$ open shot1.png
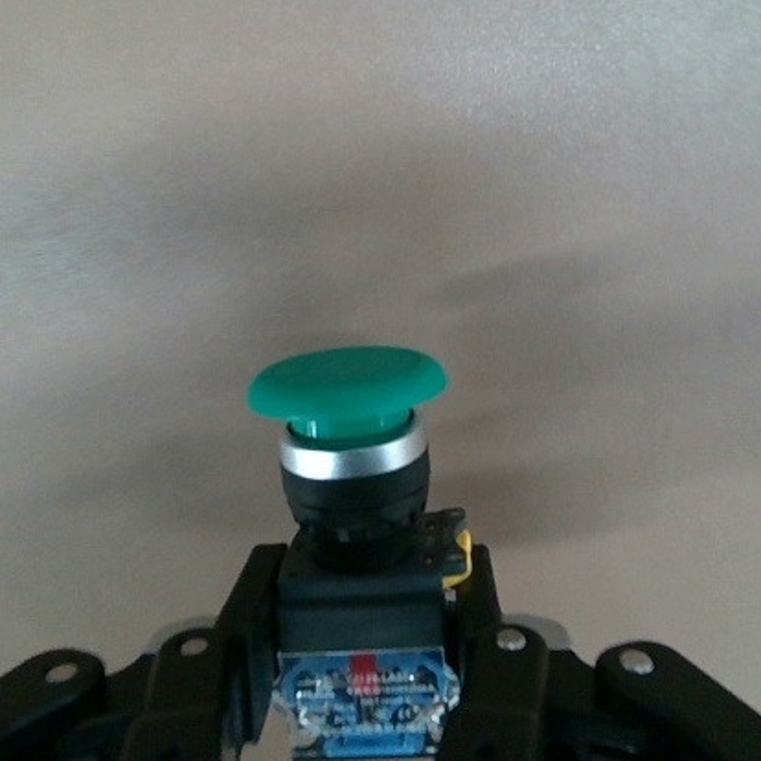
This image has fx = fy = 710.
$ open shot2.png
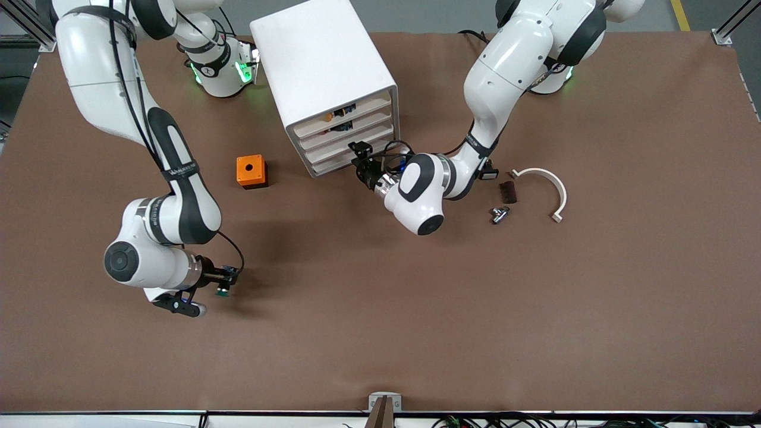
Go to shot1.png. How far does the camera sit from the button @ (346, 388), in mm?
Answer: 137
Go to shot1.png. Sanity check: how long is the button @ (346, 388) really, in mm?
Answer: 38
